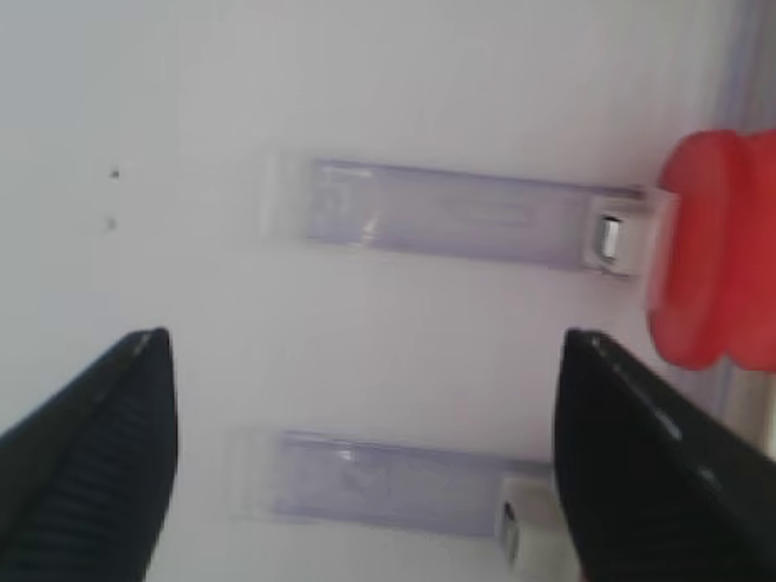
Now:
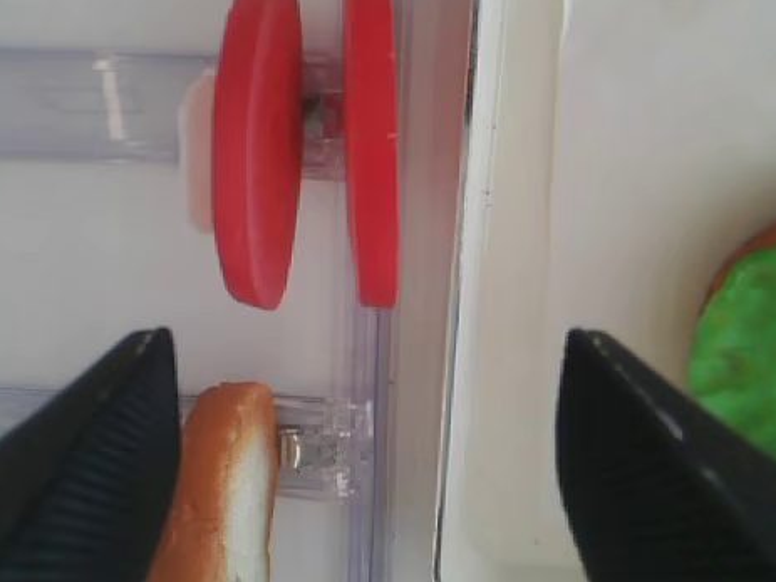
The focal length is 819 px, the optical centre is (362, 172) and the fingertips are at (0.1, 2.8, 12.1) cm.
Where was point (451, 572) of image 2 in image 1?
out of view
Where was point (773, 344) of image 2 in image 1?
out of view
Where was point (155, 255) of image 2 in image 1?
[535, 341]
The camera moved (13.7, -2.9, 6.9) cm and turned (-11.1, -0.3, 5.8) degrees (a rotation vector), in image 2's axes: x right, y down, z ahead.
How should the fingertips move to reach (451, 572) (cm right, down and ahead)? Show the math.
In image 1: out of view, so can't triangulate
Depth ≈ 27.5 cm
Right of the camera = (x - centre x) × depth / focal length = (451 - 362) × 27.5 / 819 = 3.0 cm
Down from the camera = (y - centre y) × depth / focal length = (572 - 172) × 27.5 / 819 = 13.4 cm
From the fingertips = (right, down, depth) - fingertips = (3.0, 13.4, 27.5) - (0.1, 2.8, 12.1) = (2.9, 10.6, 15.4) cm
Between the fingers? no
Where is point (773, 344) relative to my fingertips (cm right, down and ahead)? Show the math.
In image 1: out of view, so can't triangulate
Depth ≈ 23.8 cm
Right of the camera = (x - centre x) × depth / focal length = (773 - 362) × 23.8 / 819 = 11.9 cm
Down from the camera = (y - centre y) × depth / focal length = (344 - 172) × 23.8 / 819 = 5.0 cm
From the fingertips = (right, down, depth) - fingertips = (11.9, 5.0, 23.8) - (0.1, 2.8, 12.1) = (11.8, 2.2, 11.7) cm
Between the fingers? no
